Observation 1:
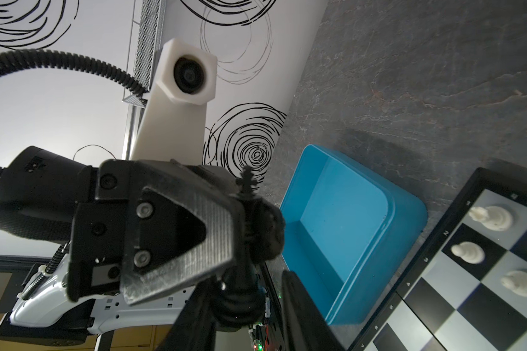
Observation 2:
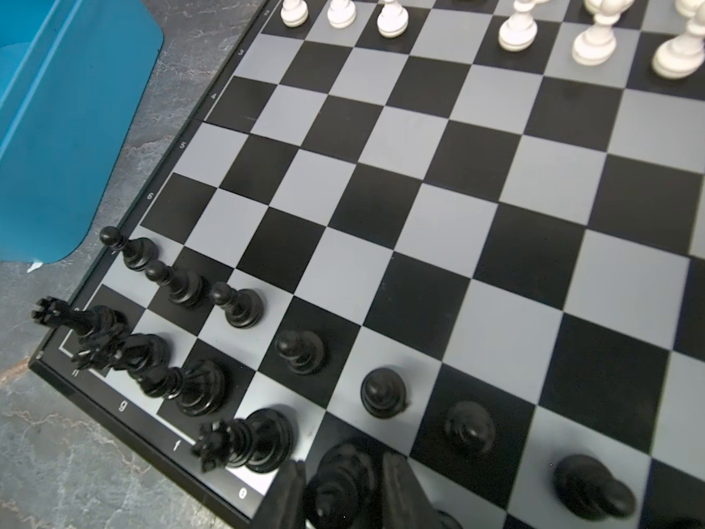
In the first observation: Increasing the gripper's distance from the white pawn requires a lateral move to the left.
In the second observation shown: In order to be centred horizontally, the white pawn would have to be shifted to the left.
